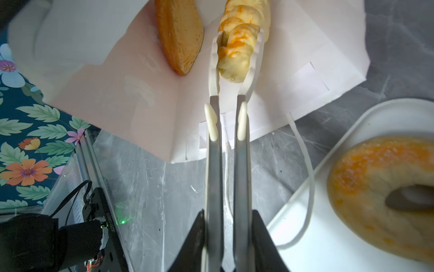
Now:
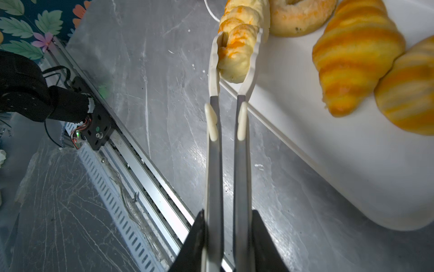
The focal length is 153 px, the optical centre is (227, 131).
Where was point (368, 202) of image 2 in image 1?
out of view
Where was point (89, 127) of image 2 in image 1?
[100, 266]
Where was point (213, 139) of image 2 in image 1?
moved
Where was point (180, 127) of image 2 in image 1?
out of view
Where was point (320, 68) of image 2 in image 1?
out of view
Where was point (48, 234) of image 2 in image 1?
out of view
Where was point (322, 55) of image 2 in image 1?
out of view
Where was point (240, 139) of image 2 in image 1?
moved
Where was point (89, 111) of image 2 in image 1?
[101, 247]
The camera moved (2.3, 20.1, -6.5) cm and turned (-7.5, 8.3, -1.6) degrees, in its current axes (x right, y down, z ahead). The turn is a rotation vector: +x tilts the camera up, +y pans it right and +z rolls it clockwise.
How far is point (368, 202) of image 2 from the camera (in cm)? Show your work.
In image 1: out of view, so can't triangulate
Depth ≈ 17.1 cm
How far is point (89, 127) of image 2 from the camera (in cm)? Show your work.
In image 1: (100, 266)
Lens distortion: small, but non-square pixels can throw off triangulation
Depth ≈ 34.1 cm
